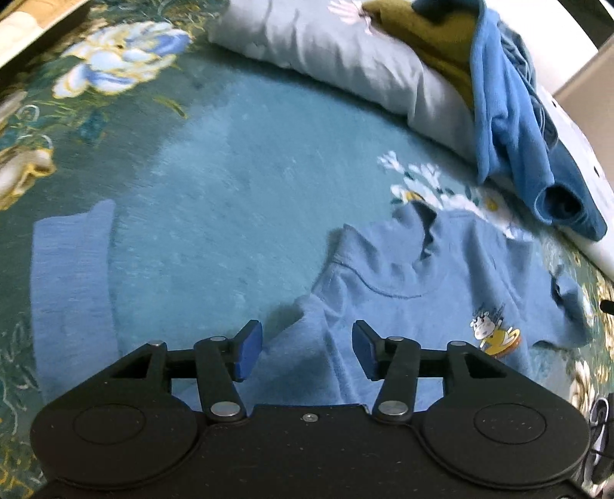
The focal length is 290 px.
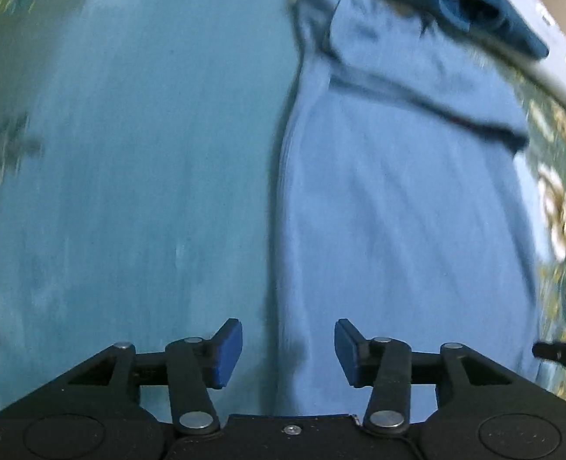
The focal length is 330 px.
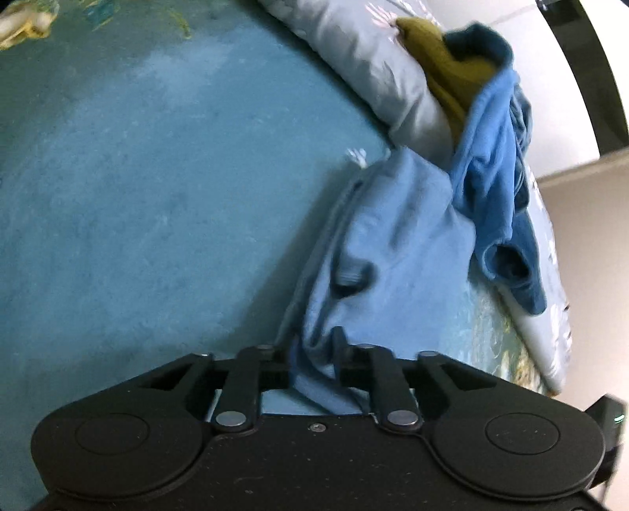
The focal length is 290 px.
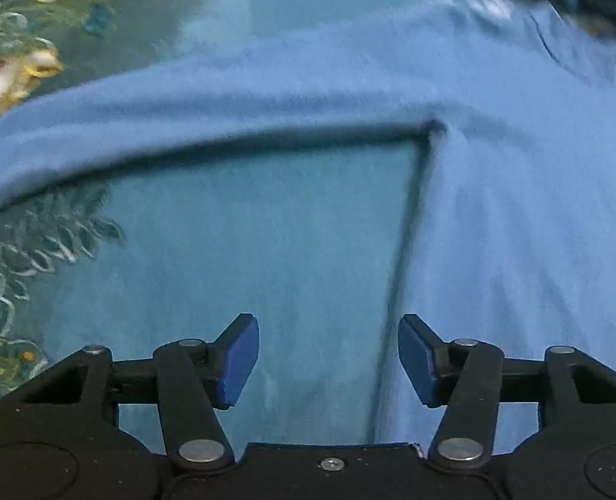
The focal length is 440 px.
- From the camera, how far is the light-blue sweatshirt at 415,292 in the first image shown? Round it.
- 9 inches
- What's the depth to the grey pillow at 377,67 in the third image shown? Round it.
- 11 inches
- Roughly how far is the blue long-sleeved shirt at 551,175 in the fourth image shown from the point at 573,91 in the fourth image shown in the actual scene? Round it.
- 4 inches
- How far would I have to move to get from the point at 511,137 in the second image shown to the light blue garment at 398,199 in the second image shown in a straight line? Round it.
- 9 inches
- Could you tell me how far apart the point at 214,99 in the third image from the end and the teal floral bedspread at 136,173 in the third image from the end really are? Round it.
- 3 inches
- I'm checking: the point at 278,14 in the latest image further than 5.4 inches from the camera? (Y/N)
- Y
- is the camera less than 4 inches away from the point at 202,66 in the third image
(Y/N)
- N
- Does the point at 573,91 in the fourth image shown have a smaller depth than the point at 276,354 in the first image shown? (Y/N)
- N
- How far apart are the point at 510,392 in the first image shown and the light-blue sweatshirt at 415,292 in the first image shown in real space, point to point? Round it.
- 7 inches
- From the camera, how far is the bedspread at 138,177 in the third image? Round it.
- 6 inches
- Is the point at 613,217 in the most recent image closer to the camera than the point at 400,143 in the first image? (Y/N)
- Y
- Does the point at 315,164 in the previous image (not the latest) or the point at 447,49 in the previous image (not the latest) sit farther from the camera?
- the point at 447,49 in the previous image (not the latest)
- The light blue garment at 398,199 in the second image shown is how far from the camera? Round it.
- 10 inches
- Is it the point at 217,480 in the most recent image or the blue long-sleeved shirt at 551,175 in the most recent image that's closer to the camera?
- the point at 217,480 in the most recent image
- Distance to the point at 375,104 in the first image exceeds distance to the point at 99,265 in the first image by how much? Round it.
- 6 inches
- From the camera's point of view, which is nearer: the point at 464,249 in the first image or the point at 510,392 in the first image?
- the point at 510,392 in the first image
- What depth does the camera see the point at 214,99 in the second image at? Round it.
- 9 inches
